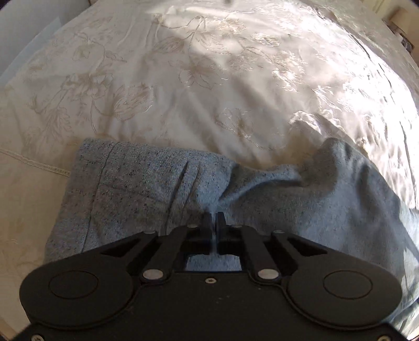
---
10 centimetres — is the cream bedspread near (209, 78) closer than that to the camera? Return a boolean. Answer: false
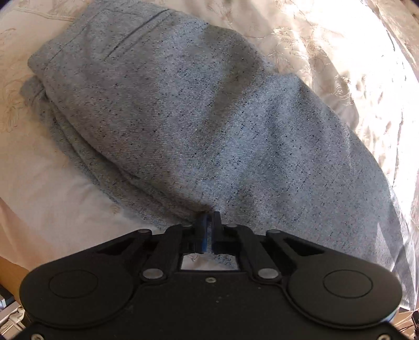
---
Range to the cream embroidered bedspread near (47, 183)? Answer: 11.9 centimetres
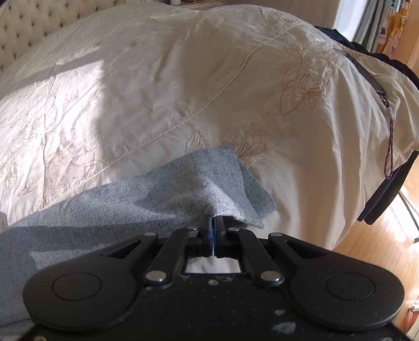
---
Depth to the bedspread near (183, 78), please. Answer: 43.7 centimetres
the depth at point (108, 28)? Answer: 81.3 centimetres
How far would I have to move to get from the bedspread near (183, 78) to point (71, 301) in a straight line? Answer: 48.5 centimetres
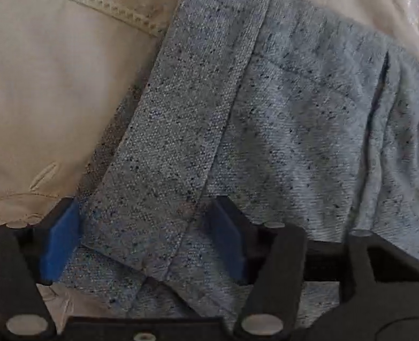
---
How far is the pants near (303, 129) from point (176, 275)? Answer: 8.3 centimetres
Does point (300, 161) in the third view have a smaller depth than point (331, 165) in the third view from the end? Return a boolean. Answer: false
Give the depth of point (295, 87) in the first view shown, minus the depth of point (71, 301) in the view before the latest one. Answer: 22.8 centimetres
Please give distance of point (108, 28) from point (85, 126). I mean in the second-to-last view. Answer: 96.4 centimetres
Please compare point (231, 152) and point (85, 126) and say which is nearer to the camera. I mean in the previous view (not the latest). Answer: point (231, 152)
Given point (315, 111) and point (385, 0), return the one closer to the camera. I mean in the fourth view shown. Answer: point (315, 111)
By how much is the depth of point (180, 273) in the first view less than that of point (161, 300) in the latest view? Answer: 9.8 centimetres
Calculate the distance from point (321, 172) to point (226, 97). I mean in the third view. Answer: 22.9 centimetres
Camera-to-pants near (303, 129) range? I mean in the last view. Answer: 17.5 centimetres
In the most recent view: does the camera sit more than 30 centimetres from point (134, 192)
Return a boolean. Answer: false
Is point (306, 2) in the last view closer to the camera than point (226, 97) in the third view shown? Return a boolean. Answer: true
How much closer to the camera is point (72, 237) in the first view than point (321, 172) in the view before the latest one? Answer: 12.7 centimetres
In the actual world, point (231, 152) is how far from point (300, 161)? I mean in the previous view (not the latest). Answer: 11.2 centimetres
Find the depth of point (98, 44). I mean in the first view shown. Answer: 26.4 centimetres
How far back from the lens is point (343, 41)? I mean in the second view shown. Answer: 20.8 centimetres
